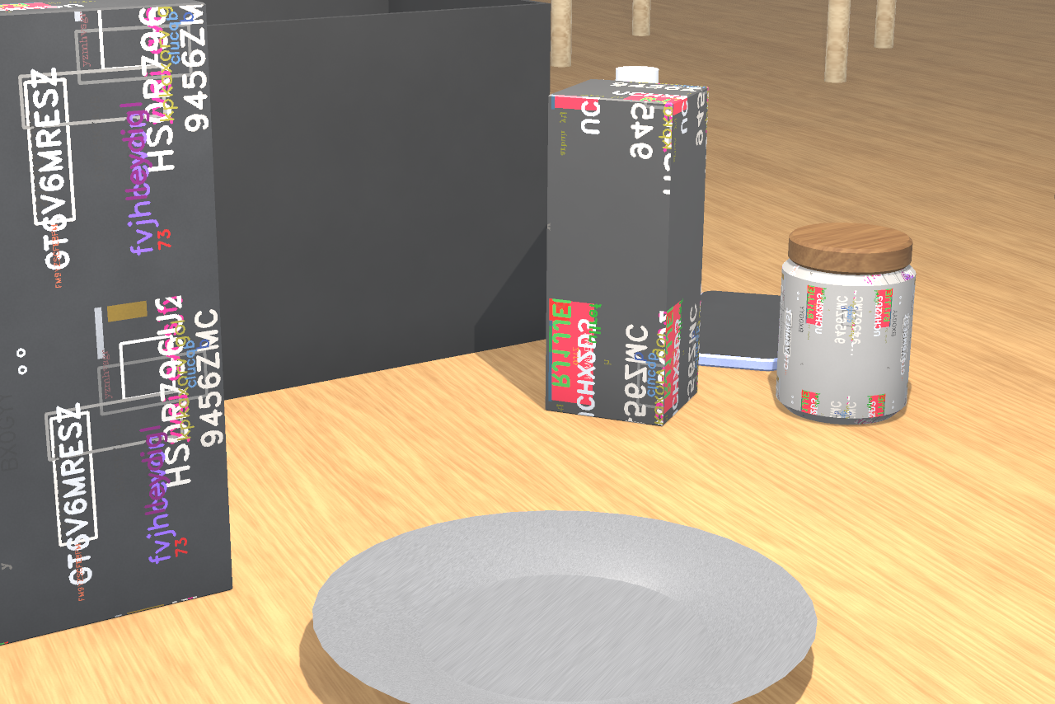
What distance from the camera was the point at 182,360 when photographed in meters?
0.754

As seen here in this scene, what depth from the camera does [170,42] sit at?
0.715 m

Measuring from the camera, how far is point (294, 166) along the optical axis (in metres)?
1.039

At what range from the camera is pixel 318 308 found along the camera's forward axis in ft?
3.518

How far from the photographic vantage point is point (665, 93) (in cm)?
98.8

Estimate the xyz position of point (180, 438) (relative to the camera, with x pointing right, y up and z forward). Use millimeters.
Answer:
(-149, -37, 762)

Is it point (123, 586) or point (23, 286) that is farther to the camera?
point (123, 586)

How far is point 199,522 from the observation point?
777 millimetres

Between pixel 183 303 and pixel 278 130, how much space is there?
30.0cm

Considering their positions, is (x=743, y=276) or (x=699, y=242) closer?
(x=699, y=242)

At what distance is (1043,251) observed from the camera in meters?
1.421

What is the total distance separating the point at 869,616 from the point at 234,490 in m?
0.333

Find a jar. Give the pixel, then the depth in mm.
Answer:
[846, 323], 993 mm

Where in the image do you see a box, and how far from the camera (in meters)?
(625,248), 0.989 meters

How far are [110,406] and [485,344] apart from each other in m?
0.436

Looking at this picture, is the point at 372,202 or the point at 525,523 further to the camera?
the point at 372,202

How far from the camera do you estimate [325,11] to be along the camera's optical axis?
1243 mm

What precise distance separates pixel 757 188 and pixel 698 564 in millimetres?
903

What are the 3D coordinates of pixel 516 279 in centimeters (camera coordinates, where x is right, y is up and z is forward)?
(-0.7, 4.7, 115.1)
